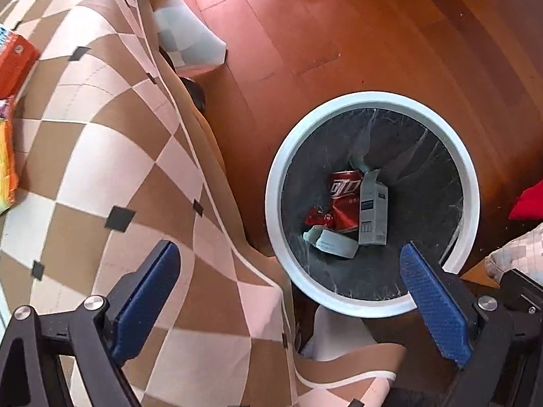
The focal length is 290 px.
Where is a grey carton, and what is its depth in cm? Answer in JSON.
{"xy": [373, 214], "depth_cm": 46.7}
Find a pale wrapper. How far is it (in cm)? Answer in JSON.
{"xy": [333, 242], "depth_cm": 46.1}
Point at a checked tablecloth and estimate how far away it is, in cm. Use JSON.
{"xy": [108, 134], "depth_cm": 14.0}
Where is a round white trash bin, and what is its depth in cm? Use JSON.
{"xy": [373, 99], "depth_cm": 31.4}
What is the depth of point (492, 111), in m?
0.600
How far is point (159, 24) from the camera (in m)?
0.425
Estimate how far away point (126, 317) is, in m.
0.064
